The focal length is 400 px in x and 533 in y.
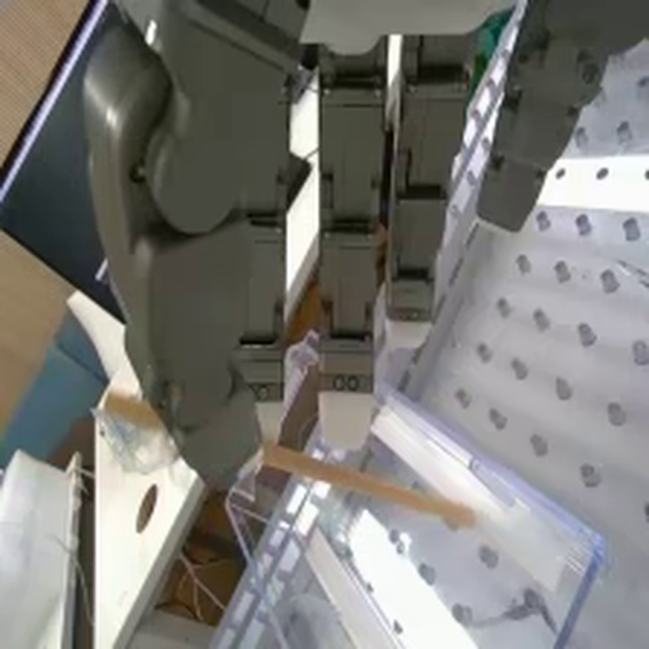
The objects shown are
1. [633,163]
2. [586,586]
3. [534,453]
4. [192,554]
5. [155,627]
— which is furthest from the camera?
[192,554]

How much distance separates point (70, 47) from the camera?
2.472ft

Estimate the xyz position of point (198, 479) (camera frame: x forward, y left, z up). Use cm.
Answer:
(56.8, 18.7, -16.9)

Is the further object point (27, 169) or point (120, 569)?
point (27, 169)

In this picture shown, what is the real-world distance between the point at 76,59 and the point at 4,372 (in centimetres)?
204.0

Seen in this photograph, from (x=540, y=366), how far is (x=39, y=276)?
262.6 cm

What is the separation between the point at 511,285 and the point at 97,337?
2.237m

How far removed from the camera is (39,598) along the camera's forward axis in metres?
0.788

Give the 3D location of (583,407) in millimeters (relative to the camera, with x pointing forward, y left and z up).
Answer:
(195, -126, -31)

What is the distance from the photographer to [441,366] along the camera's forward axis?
0.270m

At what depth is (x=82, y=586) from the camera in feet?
2.627

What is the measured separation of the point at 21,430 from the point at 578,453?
8.822ft

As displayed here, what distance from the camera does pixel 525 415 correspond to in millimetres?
214

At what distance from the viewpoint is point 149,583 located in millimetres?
558

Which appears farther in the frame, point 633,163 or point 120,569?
point 120,569

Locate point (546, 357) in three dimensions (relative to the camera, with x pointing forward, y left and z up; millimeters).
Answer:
(218, -120, -15)

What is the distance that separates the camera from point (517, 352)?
23.2cm

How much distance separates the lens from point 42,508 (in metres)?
0.922

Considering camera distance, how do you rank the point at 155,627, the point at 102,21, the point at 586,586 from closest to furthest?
the point at 586,586
the point at 155,627
the point at 102,21

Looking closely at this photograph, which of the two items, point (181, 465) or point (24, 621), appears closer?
point (181, 465)

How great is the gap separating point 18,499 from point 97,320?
4.388 feet

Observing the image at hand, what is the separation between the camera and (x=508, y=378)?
0.752 ft

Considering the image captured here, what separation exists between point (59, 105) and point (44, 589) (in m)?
0.727
